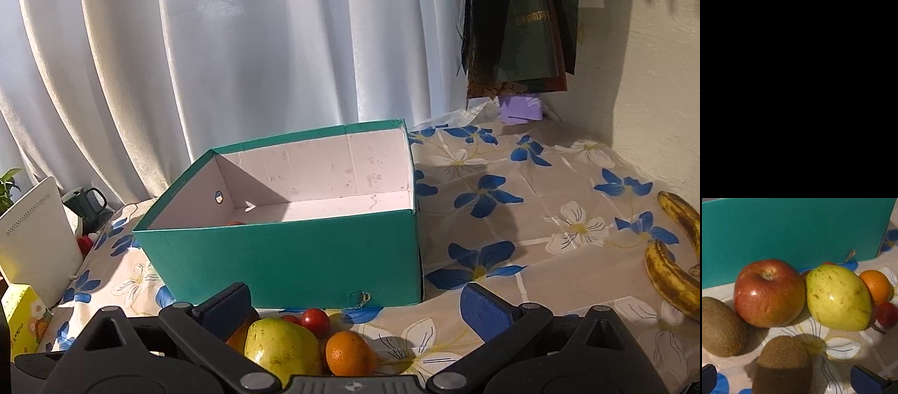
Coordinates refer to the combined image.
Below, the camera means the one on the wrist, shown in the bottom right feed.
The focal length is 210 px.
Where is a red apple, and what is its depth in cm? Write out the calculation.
Pixel: (769, 293)
Endpoints: (733, 293), (806, 293)
Apparent size = 806 - 733 = 73 px
Actual size ≈ 6.5 cm
Depth = focal length × actual size / apparent size = 210 × 6.5 / 73 = 18.7 cm
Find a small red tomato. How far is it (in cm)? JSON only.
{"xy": [888, 314], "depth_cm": 20.1}
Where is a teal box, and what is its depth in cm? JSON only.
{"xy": [771, 242], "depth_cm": 21.3}
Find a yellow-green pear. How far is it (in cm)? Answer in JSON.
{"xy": [838, 298], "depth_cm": 17.1}
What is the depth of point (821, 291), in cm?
17.8
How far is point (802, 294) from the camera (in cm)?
18.6
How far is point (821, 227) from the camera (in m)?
0.211
